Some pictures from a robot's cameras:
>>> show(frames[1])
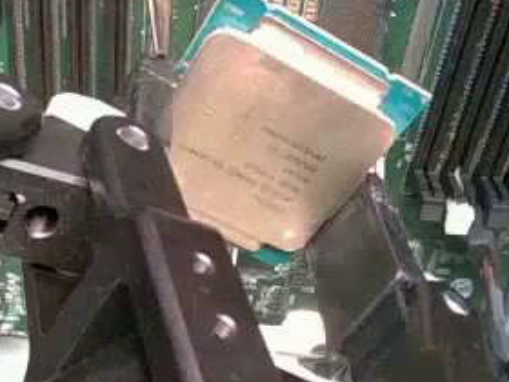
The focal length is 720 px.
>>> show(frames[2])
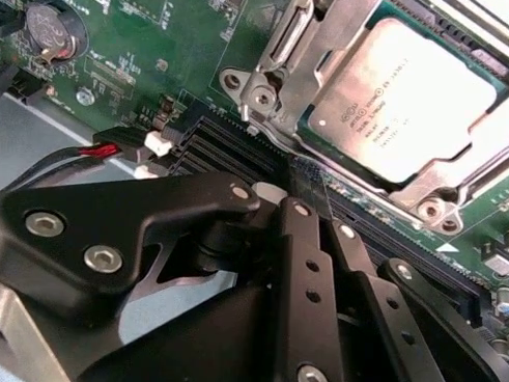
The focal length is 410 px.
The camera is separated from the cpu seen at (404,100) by 4.6in.
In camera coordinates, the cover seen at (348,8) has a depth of 4.2in.
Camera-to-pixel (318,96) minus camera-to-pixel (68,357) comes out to 2.5in.
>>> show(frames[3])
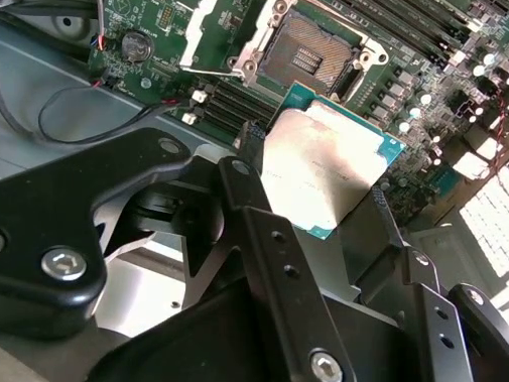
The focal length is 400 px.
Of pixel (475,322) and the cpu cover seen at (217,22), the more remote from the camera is the cpu cover seen at (217,22).
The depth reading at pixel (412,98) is 11.9in.
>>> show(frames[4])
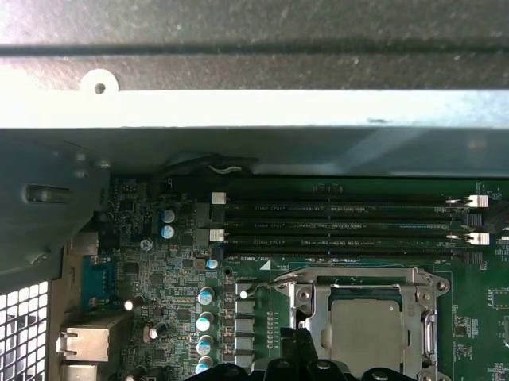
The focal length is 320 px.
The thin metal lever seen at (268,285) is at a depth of 7.3in.
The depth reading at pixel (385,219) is 7.3in.
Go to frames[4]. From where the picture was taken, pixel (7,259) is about 4.3in away.
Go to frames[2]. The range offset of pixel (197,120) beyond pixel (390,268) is 1.3in.
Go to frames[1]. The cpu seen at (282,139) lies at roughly 5.6in from the camera.
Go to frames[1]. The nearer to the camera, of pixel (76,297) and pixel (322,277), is pixel (76,297).
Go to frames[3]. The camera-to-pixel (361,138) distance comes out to 5.8in.
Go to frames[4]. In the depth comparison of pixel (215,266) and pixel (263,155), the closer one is pixel (263,155).
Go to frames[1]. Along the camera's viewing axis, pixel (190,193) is 5.8in out.
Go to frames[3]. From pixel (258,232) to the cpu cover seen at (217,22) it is 9.3in.
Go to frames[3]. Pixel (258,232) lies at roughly 3.4in from the camera.
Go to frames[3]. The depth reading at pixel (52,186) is 3.1in.
